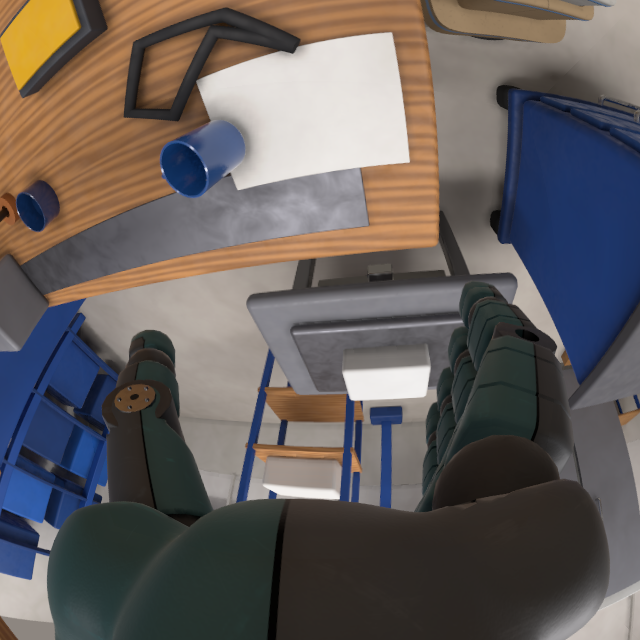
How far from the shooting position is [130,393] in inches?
4.11

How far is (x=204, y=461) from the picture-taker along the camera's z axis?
128.48 inches

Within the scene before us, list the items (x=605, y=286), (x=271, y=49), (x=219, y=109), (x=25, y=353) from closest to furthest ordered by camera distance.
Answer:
(x=271, y=49)
(x=219, y=109)
(x=605, y=286)
(x=25, y=353)

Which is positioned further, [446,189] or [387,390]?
[446,189]

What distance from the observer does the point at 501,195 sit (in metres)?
1.17

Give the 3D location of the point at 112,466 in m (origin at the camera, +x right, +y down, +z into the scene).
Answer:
(-0.069, 0.048, 0.076)

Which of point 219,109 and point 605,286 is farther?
point 605,286

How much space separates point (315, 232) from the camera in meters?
0.52

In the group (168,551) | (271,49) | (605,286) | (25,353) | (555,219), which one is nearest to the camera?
(168,551)

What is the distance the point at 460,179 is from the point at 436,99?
0.38m

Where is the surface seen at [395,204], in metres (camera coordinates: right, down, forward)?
(0.124, -0.190, 0.465)

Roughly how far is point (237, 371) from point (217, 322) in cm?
66.5

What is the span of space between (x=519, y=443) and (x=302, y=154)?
1.501 ft

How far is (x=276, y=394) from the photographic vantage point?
166.9 centimetres

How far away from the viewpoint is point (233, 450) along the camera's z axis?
3.31 m

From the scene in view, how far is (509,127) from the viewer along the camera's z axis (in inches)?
32.14

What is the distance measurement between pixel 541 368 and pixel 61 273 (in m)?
1.00

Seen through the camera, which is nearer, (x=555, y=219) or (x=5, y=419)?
(x=555, y=219)

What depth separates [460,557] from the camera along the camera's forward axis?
0.98 inches

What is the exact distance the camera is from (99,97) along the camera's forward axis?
0.32 m

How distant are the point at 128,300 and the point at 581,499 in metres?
2.50

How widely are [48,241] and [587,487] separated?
3116mm

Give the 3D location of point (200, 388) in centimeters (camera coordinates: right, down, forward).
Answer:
(-125.6, 72.0, 297.8)
